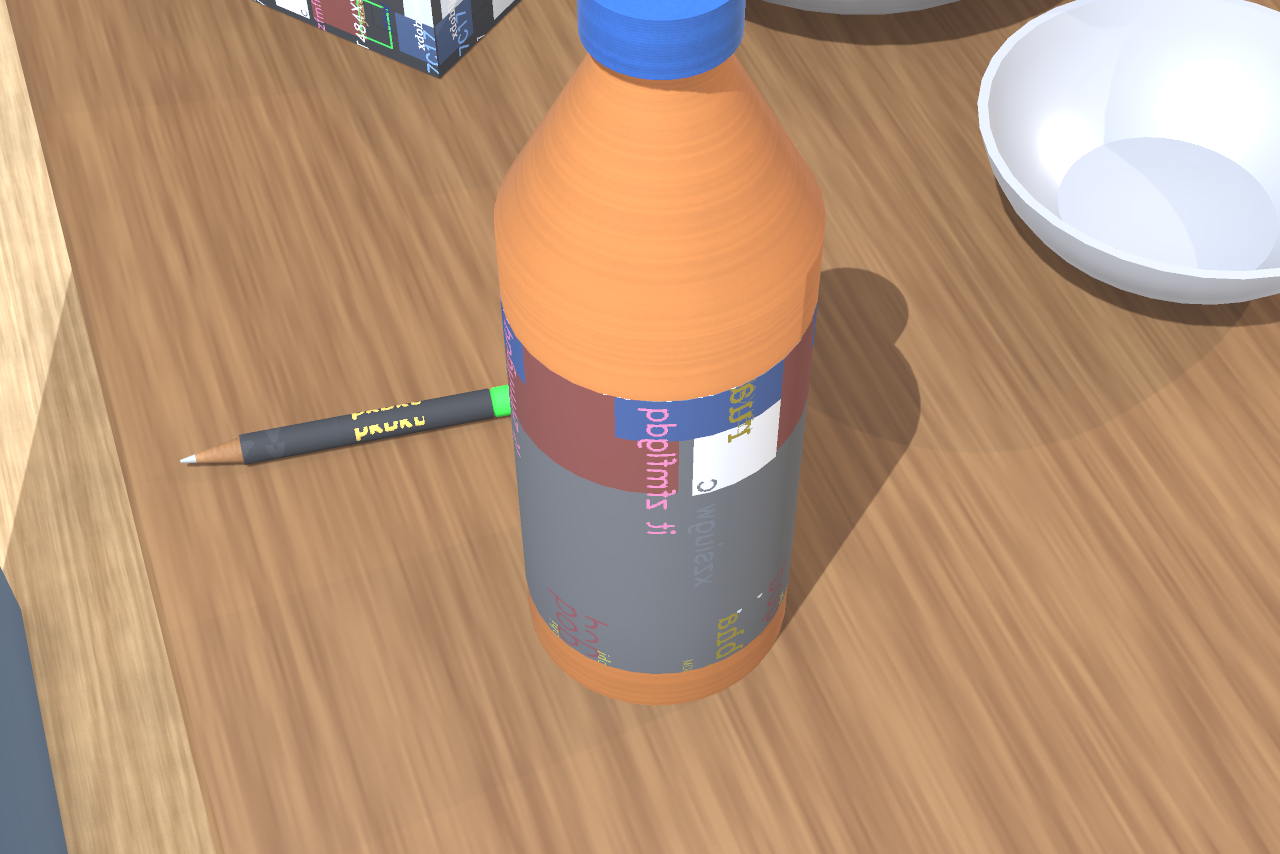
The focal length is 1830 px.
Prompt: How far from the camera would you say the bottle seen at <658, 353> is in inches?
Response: ~13.8 inches

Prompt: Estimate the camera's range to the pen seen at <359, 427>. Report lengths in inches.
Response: ~19.6 inches

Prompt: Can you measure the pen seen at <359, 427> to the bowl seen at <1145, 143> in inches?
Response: ~10.3 inches

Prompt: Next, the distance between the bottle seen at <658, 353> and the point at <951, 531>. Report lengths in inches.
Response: ~6.4 inches

